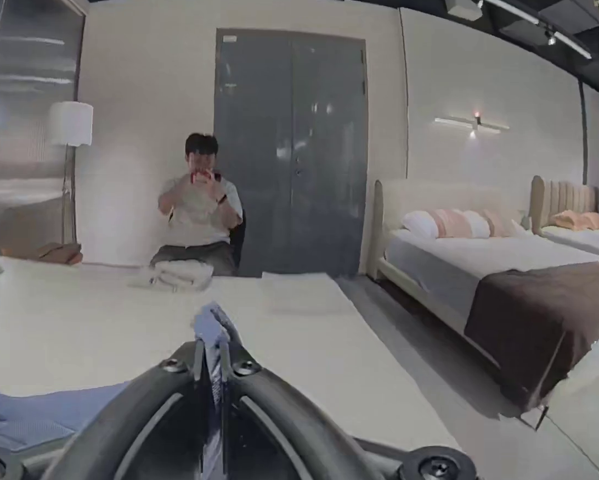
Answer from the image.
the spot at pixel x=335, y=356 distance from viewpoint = 78 cm.
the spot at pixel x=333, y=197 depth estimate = 293 cm.
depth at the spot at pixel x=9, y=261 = 102 cm.
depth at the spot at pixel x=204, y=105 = 251 cm.
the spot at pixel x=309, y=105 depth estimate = 270 cm.
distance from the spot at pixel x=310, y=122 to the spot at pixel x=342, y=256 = 131 cm.
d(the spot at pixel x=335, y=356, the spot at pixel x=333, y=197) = 227 cm.
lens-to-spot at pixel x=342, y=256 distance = 308 cm.
